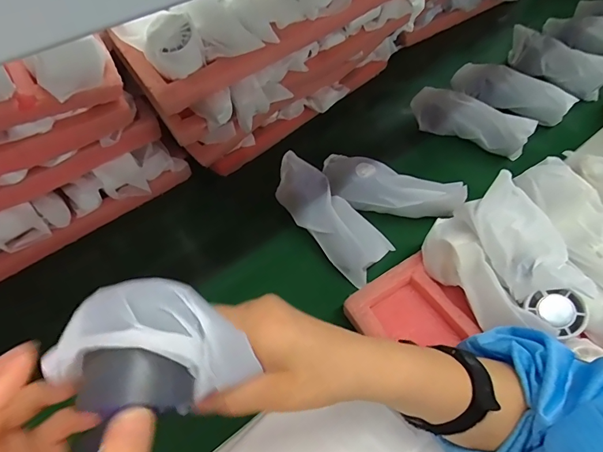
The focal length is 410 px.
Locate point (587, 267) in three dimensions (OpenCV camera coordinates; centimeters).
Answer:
(30.6, 4.4, 43.6)

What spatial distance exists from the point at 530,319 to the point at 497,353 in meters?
0.070

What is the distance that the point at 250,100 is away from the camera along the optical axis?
53.5 centimetres

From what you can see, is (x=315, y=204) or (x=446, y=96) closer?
(x=315, y=204)

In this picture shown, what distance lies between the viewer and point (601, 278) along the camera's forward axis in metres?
0.430

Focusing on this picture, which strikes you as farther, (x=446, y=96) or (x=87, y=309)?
(x=446, y=96)

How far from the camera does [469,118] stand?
2.071 feet

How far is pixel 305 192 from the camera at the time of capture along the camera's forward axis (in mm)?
550

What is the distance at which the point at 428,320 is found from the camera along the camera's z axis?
46.5 centimetres

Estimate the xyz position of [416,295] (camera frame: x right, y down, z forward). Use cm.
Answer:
(13.7, 8.3, 48.5)

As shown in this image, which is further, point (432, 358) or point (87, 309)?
point (432, 358)

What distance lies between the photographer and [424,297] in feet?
1.573

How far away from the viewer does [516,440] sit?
30.8 centimetres

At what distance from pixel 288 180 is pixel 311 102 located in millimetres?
204

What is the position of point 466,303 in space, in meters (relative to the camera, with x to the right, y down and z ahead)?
(0.183, 0.086, 0.453)

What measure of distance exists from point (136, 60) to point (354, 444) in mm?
471

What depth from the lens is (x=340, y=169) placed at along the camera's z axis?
22.38 inches

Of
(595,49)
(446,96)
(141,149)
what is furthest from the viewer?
(595,49)

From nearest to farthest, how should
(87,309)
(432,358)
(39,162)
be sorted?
1. (87,309)
2. (432,358)
3. (39,162)

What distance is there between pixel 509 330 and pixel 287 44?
1.391ft

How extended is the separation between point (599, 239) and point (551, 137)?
0.341 m

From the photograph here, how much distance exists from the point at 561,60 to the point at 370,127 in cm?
35.9

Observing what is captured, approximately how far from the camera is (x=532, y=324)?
39.6cm
